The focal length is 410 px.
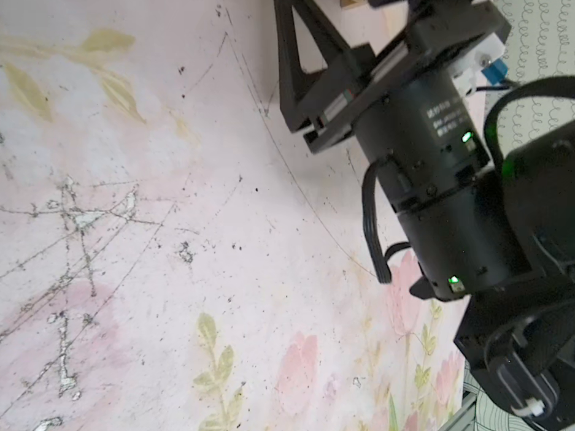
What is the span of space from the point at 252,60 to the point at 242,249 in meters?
0.121

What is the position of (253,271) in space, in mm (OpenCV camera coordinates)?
(-25, 39, 295)

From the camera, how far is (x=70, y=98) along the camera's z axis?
0.202 meters

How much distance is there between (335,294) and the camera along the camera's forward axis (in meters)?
0.376

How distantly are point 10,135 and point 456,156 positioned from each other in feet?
0.669

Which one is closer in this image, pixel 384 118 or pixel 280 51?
pixel 384 118

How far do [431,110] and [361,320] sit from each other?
25.2cm

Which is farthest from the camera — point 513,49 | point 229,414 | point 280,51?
point 513,49

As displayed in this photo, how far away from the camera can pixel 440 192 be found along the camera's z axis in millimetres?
206

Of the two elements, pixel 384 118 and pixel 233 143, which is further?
pixel 233 143

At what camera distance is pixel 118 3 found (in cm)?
21.8

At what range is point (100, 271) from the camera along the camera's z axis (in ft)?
0.696

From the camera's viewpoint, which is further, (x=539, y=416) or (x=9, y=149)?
(x=539, y=416)

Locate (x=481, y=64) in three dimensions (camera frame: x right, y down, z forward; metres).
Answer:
(0.102, -0.074, 0.223)

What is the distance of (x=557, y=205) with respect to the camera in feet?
0.559

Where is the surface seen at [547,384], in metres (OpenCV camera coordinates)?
(0.135, 0.083, 0.206)

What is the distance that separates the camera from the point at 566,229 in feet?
0.562

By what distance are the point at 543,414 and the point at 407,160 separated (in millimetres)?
152

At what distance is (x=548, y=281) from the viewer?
0.199 m

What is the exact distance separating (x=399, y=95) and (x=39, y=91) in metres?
0.167

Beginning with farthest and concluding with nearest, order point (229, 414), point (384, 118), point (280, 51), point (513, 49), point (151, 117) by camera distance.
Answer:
point (513, 49)
point (229, 414)
point (280, 51)
point (151, 117)
point (384, 118)

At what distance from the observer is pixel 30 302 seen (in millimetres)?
189

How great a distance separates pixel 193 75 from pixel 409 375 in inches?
16.77
